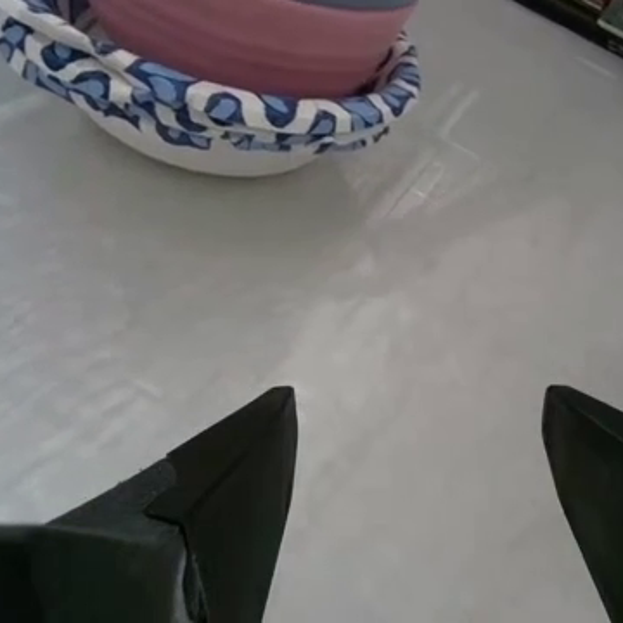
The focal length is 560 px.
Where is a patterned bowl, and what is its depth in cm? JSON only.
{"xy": [208, 127], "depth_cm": 17.9}
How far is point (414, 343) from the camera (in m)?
0.235
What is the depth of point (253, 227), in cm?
25.1
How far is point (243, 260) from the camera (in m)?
0.236
